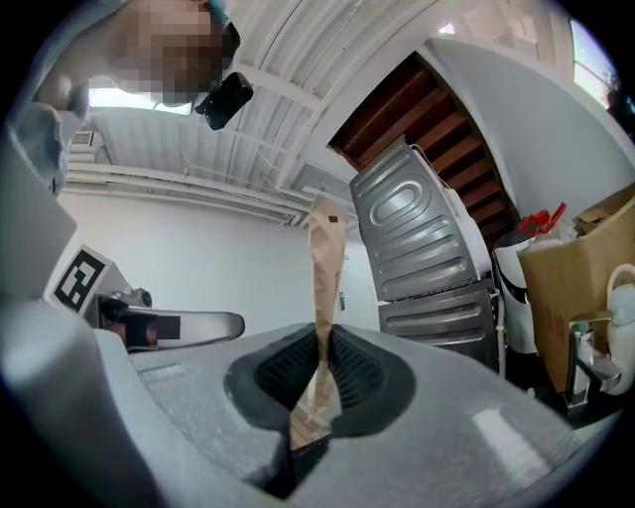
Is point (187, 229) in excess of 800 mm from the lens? Yes.
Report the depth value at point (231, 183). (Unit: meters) 1.802 m.
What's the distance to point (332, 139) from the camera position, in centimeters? 147.3 cm.
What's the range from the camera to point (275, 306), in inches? 71.7 in.
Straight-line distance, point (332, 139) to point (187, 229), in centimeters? 205.7 cm.
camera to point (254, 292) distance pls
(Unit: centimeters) 173.9 cm.
